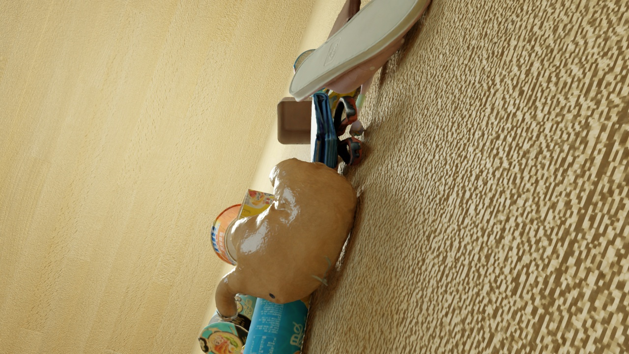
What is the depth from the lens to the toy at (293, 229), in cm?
53.5
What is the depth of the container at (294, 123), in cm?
95.1
